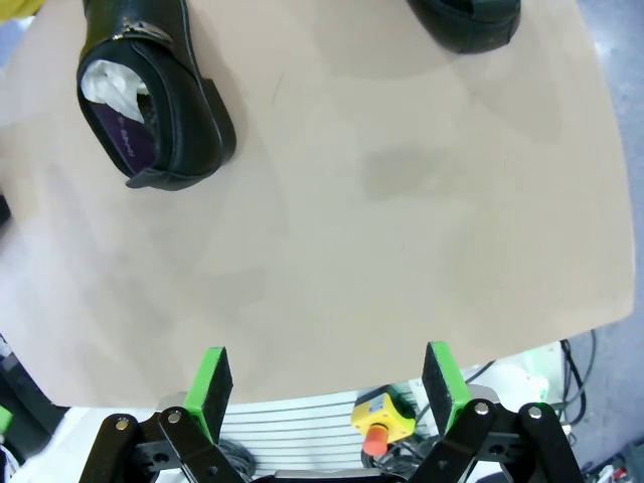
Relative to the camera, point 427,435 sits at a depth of 0.58 m.
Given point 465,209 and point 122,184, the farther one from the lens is point 122,184.
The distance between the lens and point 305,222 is 0.32 m.
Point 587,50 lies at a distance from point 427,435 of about 0.62 m.
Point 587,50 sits 0.19 m from the camera.
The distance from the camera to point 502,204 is 0.27 m.
